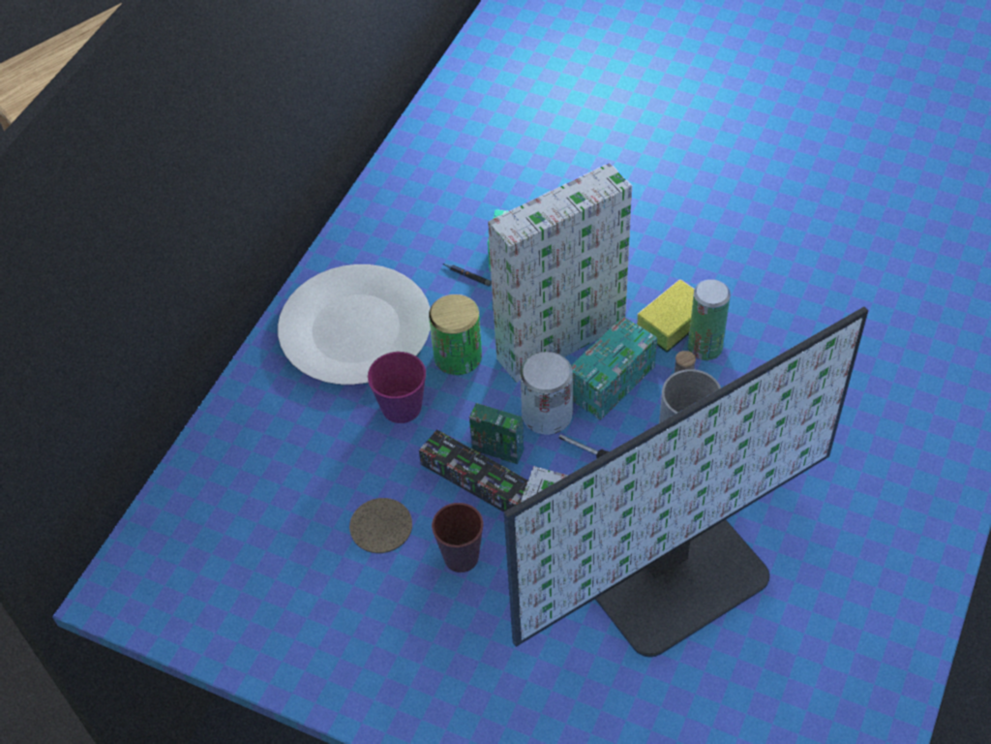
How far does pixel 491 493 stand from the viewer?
1.99 meters

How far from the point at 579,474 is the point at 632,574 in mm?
323

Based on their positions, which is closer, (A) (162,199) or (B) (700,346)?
(A) (162,199)

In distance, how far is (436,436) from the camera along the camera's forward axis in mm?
2040

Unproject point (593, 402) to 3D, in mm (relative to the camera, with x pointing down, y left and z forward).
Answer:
(44, -143, 2071)

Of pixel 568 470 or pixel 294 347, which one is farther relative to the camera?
pixel 294 347

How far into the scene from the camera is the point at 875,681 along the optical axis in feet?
6.01

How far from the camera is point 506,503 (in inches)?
77.88

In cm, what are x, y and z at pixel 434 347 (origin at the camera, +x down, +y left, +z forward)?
(-3.7, 9.2, 212.5)

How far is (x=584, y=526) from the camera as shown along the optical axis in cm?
166.2

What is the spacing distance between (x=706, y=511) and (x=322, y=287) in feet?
2.48

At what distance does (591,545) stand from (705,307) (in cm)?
49.1

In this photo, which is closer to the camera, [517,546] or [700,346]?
[517,546]

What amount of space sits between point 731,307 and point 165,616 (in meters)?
0.96

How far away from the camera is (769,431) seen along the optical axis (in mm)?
1773

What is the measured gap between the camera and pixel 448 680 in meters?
1.85

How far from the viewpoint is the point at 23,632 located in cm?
201.7

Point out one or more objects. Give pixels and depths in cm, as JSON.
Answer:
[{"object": "box", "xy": [472, 471], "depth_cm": 200.2}, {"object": "can", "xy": [456, 334], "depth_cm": 206.9}]
